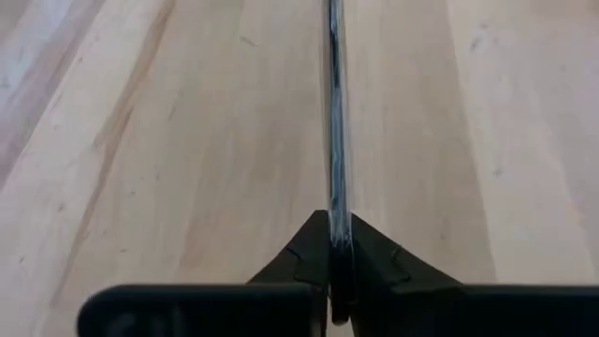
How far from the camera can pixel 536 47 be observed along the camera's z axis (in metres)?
0.19

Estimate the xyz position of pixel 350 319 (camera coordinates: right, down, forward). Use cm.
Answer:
(1.4, 4.2, 8.5)

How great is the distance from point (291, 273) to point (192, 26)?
0.19 meters

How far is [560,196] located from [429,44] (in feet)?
0.37

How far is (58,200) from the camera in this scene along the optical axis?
0.14 meters

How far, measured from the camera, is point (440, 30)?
0.20m

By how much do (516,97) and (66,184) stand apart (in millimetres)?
246

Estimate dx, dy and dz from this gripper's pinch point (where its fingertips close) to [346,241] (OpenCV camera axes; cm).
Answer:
(0.3, 0.2, -2.3)

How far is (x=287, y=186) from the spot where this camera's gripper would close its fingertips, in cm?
4.3

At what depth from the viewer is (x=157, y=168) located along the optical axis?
15.1cm

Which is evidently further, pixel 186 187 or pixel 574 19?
pixel 574 19

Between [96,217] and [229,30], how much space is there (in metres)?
0.13

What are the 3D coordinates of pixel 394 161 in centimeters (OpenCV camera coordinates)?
(4.8, -0.4, 15.6)

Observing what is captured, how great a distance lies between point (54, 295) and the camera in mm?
125

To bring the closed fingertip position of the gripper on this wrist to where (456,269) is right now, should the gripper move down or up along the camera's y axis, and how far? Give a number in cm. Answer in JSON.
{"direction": "down", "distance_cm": 2.5}

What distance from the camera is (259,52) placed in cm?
18.6

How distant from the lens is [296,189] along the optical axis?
0.15m

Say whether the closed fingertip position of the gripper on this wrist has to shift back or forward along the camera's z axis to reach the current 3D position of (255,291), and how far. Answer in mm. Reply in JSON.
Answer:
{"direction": "back", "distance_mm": 74}

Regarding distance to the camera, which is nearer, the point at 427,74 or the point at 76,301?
the point at 76,301

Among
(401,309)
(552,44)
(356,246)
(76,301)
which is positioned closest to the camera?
(401,309)

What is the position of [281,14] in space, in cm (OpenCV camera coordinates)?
(-1.2, -10.3, 20.2)

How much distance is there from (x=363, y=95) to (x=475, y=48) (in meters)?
0.09

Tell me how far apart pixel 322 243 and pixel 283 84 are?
0.393 feet

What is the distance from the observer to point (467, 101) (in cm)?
17.3

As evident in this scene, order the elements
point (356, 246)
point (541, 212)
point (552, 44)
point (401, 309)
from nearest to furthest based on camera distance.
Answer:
1. point (401, 309)
2. point (356, 246)
3. point (541, 212)
4. point (552, 44)

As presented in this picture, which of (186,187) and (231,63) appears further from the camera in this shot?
(231,63)

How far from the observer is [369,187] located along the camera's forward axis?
0.489 ft
